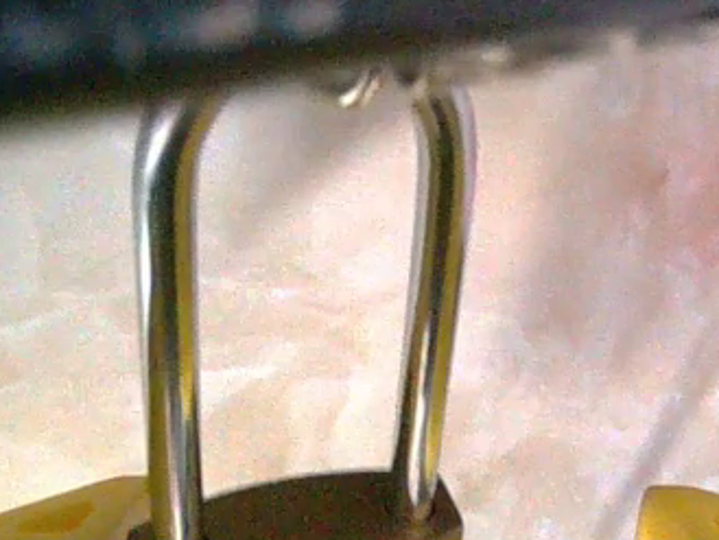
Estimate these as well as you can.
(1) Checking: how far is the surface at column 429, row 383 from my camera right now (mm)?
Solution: 82 mm
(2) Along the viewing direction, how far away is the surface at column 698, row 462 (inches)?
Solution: 10.1 in
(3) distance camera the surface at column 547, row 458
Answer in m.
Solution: 0.196 m
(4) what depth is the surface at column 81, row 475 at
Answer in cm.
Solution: 11.7 cm
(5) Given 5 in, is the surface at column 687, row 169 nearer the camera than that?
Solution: no
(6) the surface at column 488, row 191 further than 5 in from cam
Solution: yes
